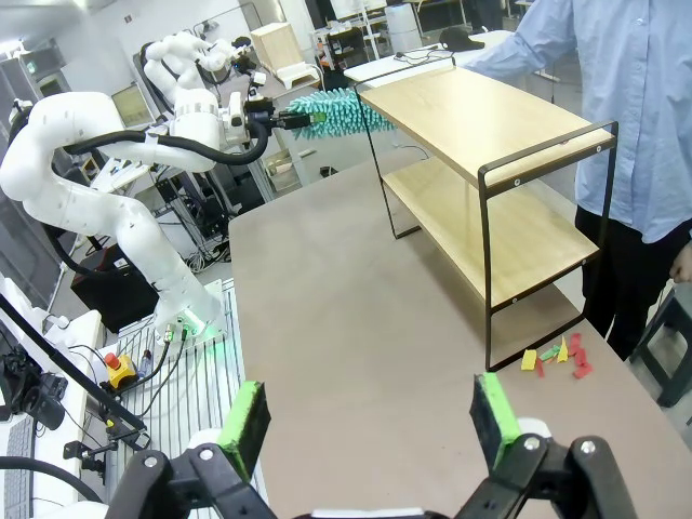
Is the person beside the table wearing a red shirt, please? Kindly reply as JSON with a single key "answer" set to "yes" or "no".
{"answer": "no"}
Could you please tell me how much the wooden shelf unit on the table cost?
The photo can't tell me that.
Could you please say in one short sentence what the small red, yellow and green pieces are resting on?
The small colourful pieces are resting on the brown table.
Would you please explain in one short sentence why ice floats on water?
Ice floats because it is less dense than liquid water.
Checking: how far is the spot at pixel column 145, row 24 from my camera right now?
4.299 m.
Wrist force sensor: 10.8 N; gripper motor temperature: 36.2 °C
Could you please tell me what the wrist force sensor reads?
It reads 10.8 N.
